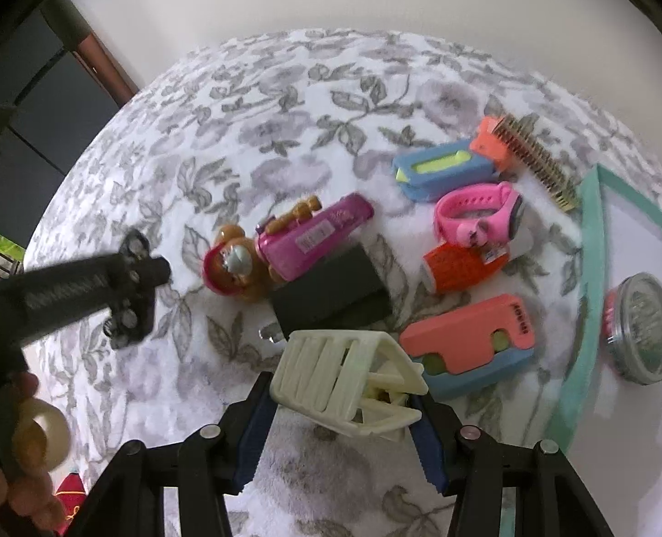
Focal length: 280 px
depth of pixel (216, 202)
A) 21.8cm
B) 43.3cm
A)
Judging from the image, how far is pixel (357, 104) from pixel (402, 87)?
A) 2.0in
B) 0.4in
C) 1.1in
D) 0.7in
A)
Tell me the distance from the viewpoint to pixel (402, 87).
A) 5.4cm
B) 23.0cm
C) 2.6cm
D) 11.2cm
B)
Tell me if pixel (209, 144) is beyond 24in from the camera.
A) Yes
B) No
B)
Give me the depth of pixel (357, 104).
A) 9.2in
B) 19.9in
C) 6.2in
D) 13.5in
A)
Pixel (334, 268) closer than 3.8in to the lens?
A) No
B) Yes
A)
